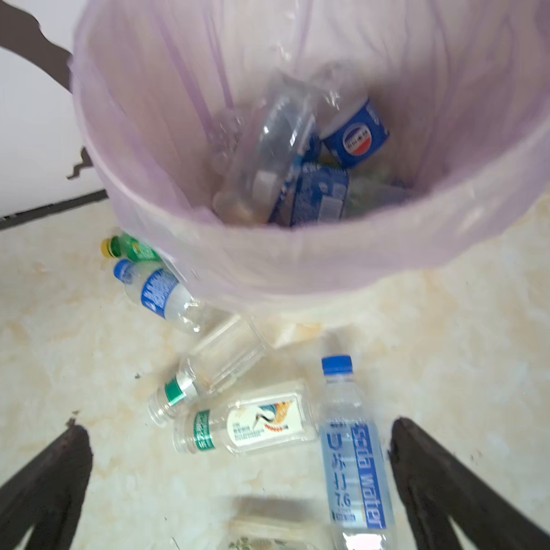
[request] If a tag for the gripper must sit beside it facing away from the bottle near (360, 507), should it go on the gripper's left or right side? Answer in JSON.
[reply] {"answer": "left"}
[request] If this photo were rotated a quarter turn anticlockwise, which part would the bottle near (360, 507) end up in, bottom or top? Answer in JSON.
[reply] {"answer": "top"}
